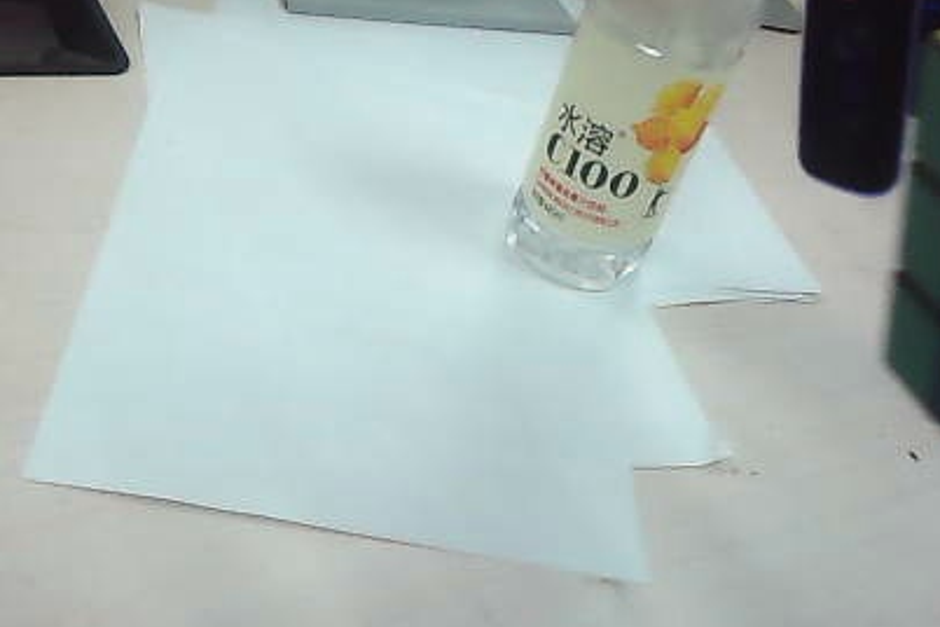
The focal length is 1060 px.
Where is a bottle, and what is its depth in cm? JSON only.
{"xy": [669, 17], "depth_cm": 38.6}
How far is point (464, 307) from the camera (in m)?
0.44
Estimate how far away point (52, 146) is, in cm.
45.0
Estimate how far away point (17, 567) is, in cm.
31.3
